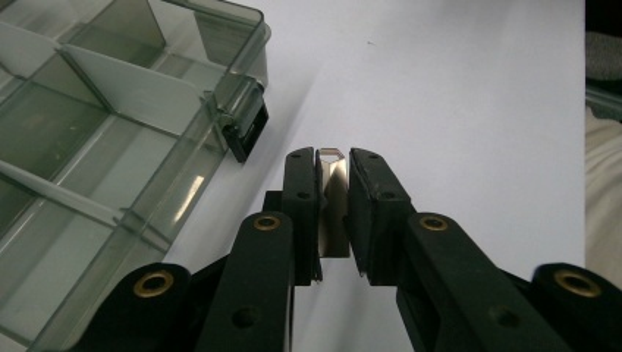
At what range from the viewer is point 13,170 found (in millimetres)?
98

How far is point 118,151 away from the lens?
14.8 cm

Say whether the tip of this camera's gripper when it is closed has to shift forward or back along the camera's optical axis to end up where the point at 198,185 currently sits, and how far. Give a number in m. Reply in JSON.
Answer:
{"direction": "forward", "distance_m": 0.022}

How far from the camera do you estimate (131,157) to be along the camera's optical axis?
0.482 feet

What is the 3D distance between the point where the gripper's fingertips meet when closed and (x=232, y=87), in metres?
0.06

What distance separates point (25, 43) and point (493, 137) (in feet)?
0.71

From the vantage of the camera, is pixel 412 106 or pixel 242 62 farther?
pixel 412 106

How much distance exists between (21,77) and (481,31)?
0.856 feet

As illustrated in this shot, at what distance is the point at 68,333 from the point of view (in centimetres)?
8.5

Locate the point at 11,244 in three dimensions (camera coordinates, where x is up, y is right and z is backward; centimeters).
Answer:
(-2.7, -12.1, -12.7)

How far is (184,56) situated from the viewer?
0.580 feet

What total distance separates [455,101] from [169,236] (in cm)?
15.5

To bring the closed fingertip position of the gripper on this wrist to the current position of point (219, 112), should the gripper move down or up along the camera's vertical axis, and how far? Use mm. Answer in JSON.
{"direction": "up", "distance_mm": 26}

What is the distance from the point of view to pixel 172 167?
0.11 meters

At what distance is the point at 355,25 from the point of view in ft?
0.64

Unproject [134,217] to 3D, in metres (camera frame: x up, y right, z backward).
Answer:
(-0.013, -0.053, -0.096)

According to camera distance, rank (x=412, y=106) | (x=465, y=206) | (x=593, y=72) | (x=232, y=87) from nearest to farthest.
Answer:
(x=232, y=87), (x=465, y=206), (x=412, y=106), (x=593, y=72)

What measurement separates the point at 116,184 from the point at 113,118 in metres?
0.04

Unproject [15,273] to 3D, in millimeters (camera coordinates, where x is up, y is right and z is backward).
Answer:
(-38, -115, -123)

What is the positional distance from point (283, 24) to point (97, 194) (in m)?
0.14

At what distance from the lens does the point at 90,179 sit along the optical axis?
0.463ft

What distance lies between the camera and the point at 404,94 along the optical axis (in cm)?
17.1

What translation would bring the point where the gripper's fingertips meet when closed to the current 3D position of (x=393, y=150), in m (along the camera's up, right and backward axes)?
(0.015, 0.030, -0.044)

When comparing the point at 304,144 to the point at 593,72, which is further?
the point at 593,72

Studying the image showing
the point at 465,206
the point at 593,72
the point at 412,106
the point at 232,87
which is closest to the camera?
the point at 232,87

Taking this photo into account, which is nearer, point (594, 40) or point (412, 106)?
point (412, 106)

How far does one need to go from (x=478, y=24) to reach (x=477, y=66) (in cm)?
3.8
